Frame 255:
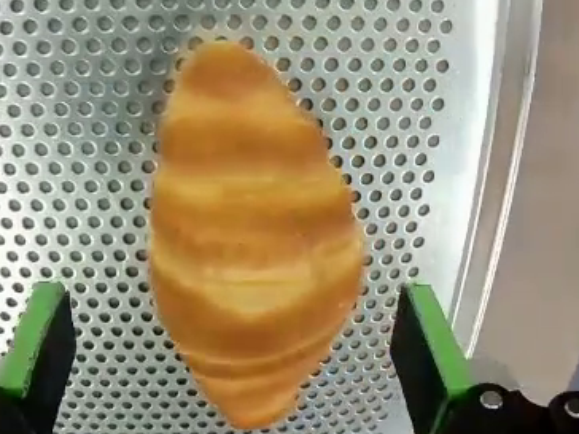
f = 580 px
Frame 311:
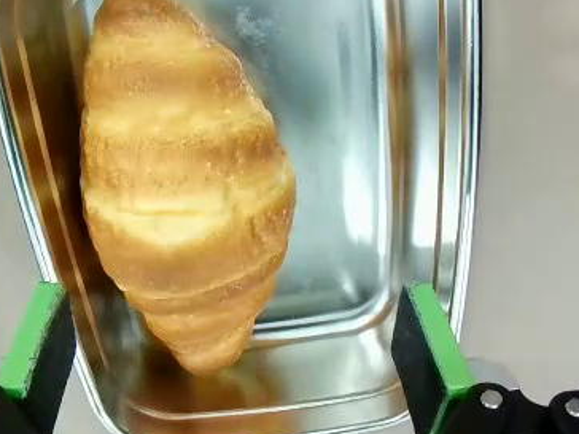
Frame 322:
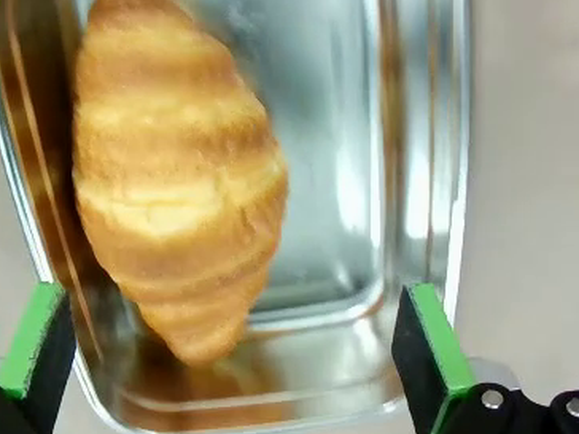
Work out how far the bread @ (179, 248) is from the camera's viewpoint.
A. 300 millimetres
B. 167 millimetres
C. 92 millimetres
B
